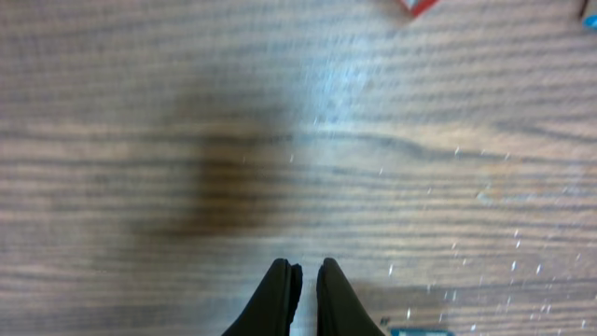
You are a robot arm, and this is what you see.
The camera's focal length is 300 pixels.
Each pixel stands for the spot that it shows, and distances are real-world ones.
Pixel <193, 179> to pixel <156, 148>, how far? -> 18 millimeters
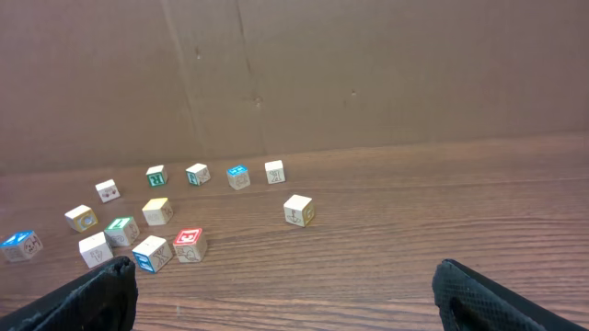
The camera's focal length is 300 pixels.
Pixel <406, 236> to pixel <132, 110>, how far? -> 618 millimeters
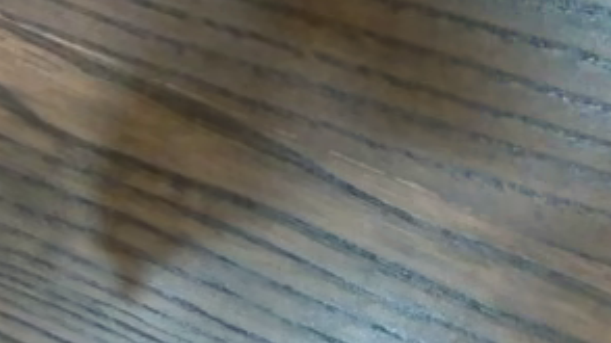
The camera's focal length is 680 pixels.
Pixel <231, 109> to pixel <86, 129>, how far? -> 25 millimeters
